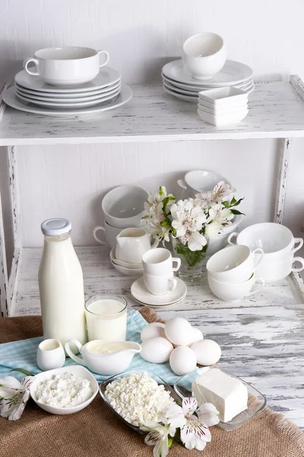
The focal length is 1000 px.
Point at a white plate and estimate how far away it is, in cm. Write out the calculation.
Position in the image: (68, 95)
Opposite edges: (19, 91), (120, 86)
Size in the image = sqrt((120 - 19)^2 + (91 - 86)^2) = 101 px
Actual size ≈ 19.4 cm
Depth = focal length * actual size / size in the image = 1000 * 19.4 / 101 = 192.1 cm
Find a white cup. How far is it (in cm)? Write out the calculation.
Position in the image: (66, 65)
Opposite edges: (23, 66), (107, 62)
Size in the image = sqrt((107 - 23)^2 + (66 - 62)^2) = 84 px
Actual size ≈ 15.9 cm
Depth = focal length * actual size / size in the image = 1000 * 15.9 / 84 = 189.3 cm
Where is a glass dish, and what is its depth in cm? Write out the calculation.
Position in the image: (239, 419)
Opposite edges: (178, 379), (260, 411)
Size in the image = sqrt((260 - 178)^2 + (411 - 379)^2) = 88 px
Actual size ≈ 15.0 cm
Depth = focal length * actual size / size in the image = 1000 * 15.0 / 88 = 170.5 cm
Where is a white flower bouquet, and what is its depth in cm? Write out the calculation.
Position in the image: (190, 222)
Opposite edges: (153, 236), (242, 199)
Size in the image = sqrt((242 - 153)^2 + (236 - 199)^2) = 96 px
Actual size ≈ 20.1 cm
Depth = focal length * actual size / size in the image = 1000 * 20.1 / 96 = 209.4 cm
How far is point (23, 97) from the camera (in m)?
1.950
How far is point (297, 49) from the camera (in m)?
2.152
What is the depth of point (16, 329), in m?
1.917
